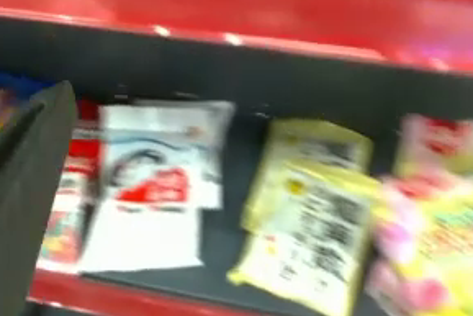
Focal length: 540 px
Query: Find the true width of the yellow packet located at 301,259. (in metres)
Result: About 0.127m.
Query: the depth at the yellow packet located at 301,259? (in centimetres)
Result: About 60.6cm.
